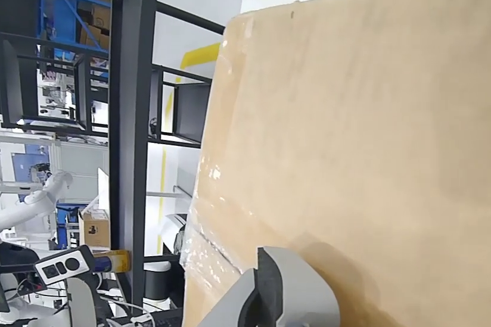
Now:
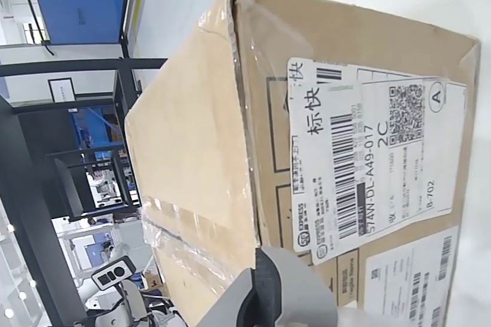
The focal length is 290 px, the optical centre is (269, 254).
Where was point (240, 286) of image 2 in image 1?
moved
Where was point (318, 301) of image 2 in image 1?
moved
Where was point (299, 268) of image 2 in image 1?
moved
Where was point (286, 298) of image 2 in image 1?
moved
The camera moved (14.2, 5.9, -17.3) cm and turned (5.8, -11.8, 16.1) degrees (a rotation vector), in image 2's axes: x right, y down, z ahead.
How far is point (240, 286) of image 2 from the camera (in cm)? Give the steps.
Same point in image 1: it moved, so can't triangulate
Estimated depth ~ 11.1 cm
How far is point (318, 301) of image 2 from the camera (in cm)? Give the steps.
Same point in image 1: it moved, so can't triangulate
Estimated depth ~ 9.3 cm
